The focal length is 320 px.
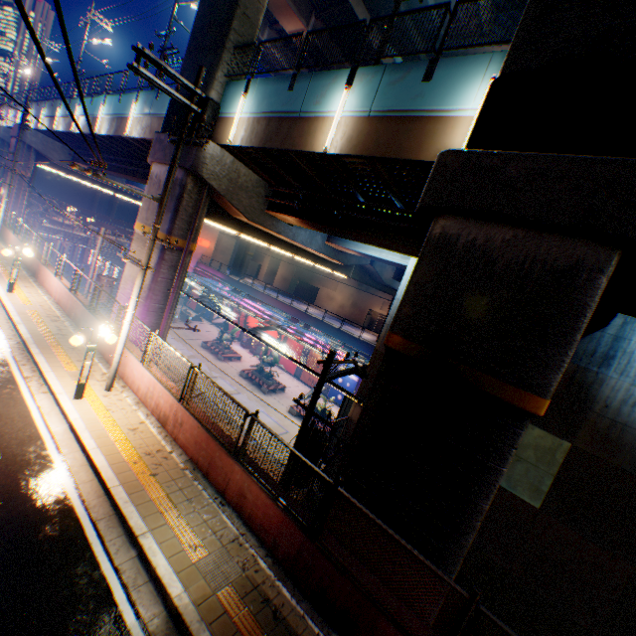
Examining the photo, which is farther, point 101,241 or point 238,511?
point 101,241

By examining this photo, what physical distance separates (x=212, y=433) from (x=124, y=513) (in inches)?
89.0

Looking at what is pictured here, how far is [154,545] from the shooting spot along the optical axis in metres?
5.95

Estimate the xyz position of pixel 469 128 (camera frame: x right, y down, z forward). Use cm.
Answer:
(352, -440, 739)

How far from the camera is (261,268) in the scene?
69938mm

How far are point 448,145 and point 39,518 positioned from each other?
11.6m

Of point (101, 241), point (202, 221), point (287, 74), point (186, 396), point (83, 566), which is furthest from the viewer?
point (287, 74)

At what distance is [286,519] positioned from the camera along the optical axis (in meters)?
6.46

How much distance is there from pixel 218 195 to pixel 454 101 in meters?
10.2

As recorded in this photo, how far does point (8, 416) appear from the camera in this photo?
793 cm

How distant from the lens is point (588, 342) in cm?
1259

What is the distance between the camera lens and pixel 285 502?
648 cm

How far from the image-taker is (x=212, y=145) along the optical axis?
12938mm

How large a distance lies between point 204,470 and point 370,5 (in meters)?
29.0

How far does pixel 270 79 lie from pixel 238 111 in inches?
68.2

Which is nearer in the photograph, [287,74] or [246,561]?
[246,561]

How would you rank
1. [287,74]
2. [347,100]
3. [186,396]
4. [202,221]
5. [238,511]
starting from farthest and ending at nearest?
1. [287,74]
2. [202,221]
3. [347,100]
4. [186,396]
5. [238,511]

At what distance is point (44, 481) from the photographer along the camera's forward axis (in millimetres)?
6613

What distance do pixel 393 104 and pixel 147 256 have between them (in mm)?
8212

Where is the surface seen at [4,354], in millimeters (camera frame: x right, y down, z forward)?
(-10237, 1184, 10383)

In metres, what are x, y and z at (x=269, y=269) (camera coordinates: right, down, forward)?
(-10.58, -10.58, 69.81)

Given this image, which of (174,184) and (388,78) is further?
(174,184)

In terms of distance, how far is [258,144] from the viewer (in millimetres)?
11711
